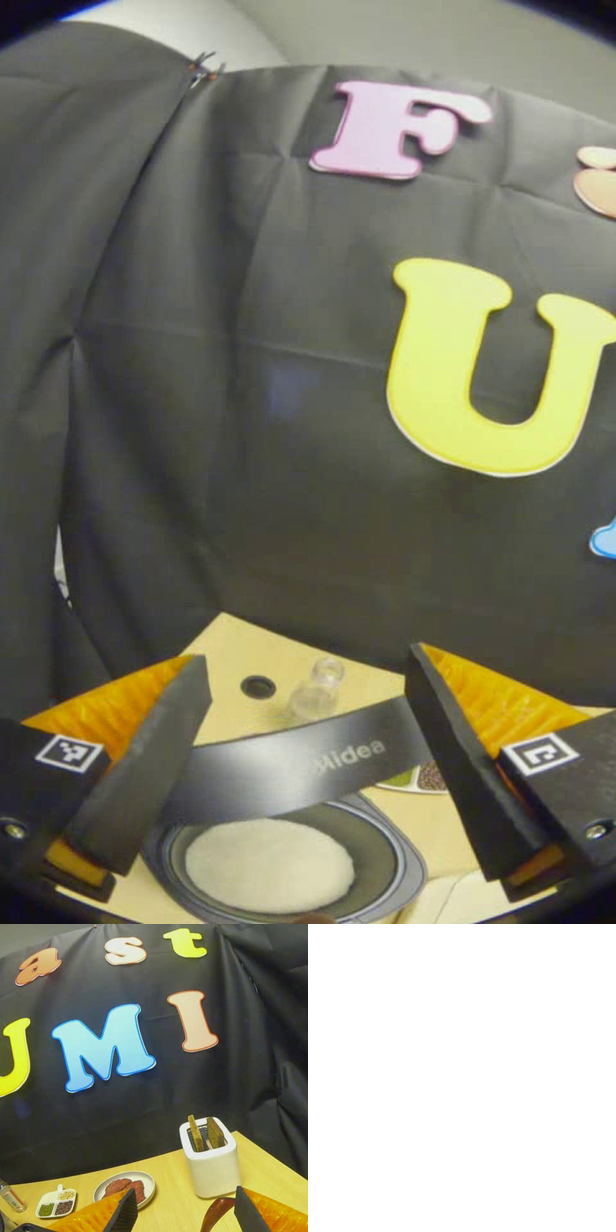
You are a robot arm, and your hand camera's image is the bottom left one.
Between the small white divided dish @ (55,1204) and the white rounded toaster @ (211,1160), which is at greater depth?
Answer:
the small white divided dish
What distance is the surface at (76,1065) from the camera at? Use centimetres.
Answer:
74.7 cm
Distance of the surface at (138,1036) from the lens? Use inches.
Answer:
30.8 in
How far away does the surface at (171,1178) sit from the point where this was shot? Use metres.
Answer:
0.543 m
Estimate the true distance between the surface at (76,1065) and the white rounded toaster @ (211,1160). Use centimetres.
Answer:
61.2 cm
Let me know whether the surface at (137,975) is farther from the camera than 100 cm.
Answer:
no
